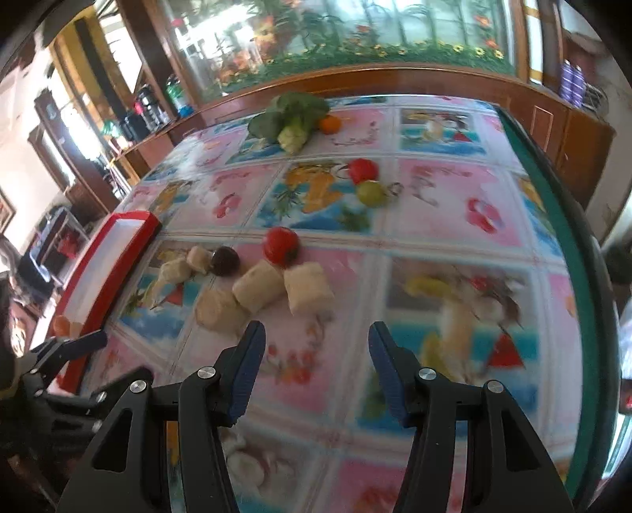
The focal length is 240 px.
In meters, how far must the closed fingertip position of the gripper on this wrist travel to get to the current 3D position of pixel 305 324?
0.041

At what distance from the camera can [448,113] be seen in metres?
0.287

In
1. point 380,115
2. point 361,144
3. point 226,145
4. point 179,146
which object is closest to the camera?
point 361,144

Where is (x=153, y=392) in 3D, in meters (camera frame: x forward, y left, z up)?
(0.064, 0.058, -0.046)

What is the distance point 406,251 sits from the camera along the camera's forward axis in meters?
0.183

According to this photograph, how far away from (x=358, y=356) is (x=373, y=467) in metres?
0.074

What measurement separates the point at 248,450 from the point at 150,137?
1.767 metres

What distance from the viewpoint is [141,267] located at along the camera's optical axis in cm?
26.8

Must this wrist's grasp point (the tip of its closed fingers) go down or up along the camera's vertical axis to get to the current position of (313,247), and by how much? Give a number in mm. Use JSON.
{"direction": "up", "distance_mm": 51}

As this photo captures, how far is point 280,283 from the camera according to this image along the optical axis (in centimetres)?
17.2

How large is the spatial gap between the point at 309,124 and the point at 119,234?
0.387 metres

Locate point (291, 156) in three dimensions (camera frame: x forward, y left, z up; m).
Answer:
(0.323, 0.032, 0.154)

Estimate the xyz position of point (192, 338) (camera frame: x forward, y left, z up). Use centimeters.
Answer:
(18.3, 10.4, -6.4)

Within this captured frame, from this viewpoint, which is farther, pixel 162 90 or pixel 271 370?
pixel 162 90

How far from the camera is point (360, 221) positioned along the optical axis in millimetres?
214

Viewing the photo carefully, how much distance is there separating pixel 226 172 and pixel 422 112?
0.330 metres

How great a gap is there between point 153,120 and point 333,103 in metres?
1.687

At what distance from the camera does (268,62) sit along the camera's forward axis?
910 mm

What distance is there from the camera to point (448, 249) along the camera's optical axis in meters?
0.173

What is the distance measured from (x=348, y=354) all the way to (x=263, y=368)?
0.196 feet

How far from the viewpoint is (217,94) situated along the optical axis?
42.89 inches

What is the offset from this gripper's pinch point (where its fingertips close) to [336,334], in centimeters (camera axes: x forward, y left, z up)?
(2.9, -1.4, -1.1)

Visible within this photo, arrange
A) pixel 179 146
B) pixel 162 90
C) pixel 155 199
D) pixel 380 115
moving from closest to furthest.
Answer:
pixel 380 115 → pixel 155 199 → pixel 179 146 → pixel 162 90

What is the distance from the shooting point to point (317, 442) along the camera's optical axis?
118 millimetres

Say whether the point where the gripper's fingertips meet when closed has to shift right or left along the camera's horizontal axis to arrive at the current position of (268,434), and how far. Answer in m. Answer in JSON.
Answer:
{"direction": "left", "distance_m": 0.030}

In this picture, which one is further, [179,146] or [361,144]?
[179,146]

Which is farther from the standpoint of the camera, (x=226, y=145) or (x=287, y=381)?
(x=226, y=145)
